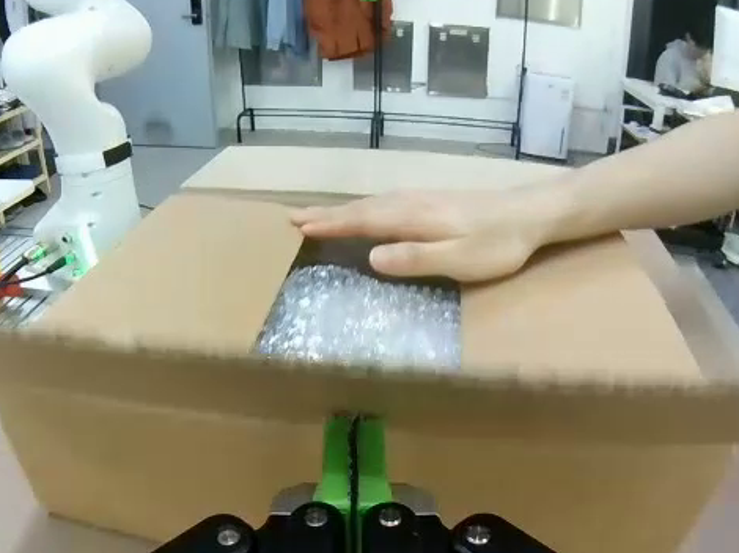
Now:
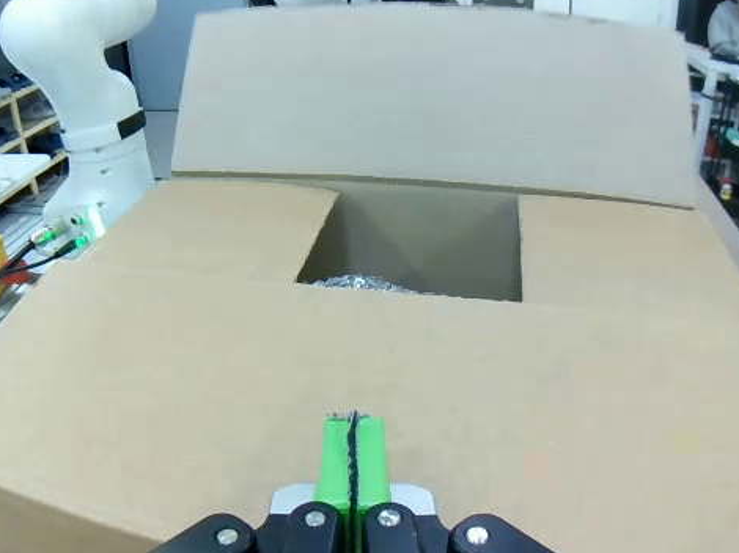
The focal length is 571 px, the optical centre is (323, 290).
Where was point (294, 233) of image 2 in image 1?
[285, 233]
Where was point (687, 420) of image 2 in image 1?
[578, 347]
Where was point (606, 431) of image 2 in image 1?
[516, 351]
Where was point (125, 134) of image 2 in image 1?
[110, 162]
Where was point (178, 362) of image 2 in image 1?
[209, 314]
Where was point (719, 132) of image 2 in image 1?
hidden
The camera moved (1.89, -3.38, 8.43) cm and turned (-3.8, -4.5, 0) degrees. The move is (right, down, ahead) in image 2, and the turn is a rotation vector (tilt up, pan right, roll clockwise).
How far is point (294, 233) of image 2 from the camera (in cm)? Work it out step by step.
Match in image 1: (285, 233)
Lens distortion: small
Without the rotation = (285, 233) rotated by (3.8, 4.5, 0) degrees = (330, 195)
Disparity in y = 195 - 233 = -38 px
Pixels from centre = 195 - 290 = -95 px
Depth = (focal length * move down - pixels from centre * move ahead) / disparity = (571 * (-3.38) - (-95) * 8.43) / (-38) = (-1929.98 - (-800.85)) / (-38) = -1129.13 / (-38) = 29.7 cm
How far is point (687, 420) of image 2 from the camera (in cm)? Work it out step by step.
Match in image 1: (578, 347)
Lens distortion: too large to triangulate
Estimated depth ≈ 16.4 cm
